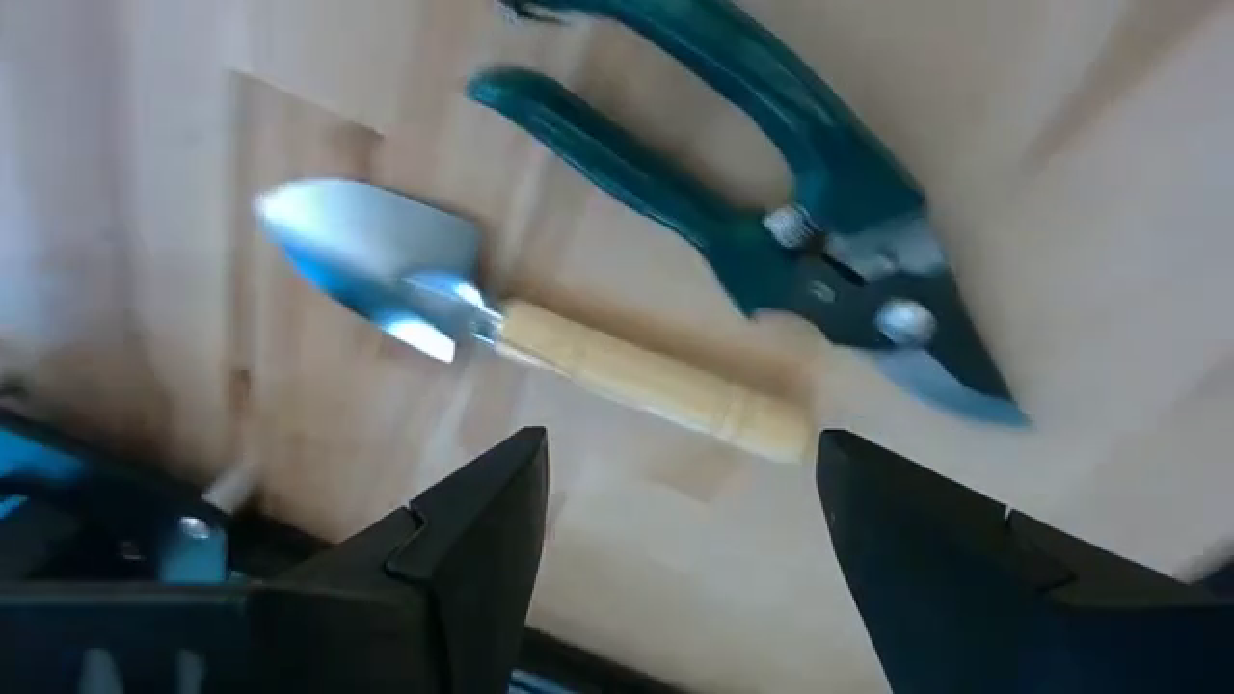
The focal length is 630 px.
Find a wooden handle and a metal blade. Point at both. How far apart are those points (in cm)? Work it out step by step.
Wooden handle: pixel (623, 373), depth ~ 17.9 cm
Metal blade: pixel (361, 238), depth ~ 18.1 cm
Gap across the image ~ 8.6 cm
Depth gap = 18.1 - 17.9 = 0.2 cm
Total distance = sqrt(gap across the image**2 + depth gap**2) = sqrt(8.6**2 + 0.2**2) = 8.6 cm
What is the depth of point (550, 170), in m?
0.16
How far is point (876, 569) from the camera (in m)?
0.08
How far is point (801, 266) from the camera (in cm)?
15.1
